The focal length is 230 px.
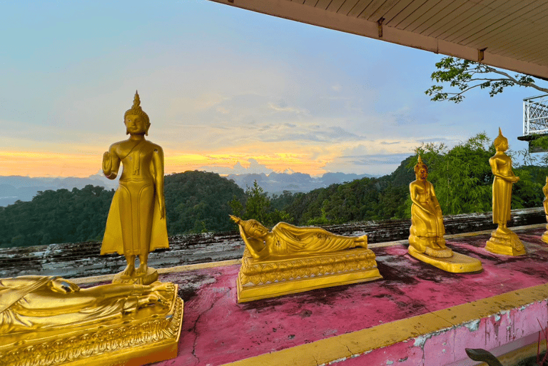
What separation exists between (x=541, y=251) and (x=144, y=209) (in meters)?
4.31

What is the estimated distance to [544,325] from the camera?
1696 mm

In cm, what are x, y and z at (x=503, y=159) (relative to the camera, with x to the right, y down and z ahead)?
(258, -26, 259)

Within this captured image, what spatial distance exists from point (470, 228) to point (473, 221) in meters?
0.18

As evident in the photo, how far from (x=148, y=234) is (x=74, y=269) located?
4.23 feet

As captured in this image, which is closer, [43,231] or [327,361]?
[327,361]

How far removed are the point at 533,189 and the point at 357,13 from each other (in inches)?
348

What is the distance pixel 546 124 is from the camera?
7461mm

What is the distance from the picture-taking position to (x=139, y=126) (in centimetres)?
169

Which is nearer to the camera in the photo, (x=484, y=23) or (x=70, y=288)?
(x=70, y=288)

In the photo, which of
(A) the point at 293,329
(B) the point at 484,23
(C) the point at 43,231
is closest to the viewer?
(A) the point at 293,329

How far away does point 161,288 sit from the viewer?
148 centimetres

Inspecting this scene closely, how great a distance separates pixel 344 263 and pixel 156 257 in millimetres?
2095

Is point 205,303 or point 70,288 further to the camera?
point 205,303

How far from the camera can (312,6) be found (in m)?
2.68

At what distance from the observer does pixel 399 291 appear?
1823 millimetres

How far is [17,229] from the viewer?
4.02 m

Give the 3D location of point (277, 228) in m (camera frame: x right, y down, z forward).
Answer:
(0.03, 0.40, 2.04)

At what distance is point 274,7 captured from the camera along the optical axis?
260 centimetres

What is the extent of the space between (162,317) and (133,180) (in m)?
0.97

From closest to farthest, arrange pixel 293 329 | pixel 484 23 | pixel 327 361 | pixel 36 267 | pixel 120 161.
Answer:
pixel 327 361
pixel 293 329
pixel 120 161
pixel 36 267
pixel 484 23

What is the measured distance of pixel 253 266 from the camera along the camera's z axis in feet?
5.87

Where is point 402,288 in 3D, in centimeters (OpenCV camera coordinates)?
(104, 85, 187)
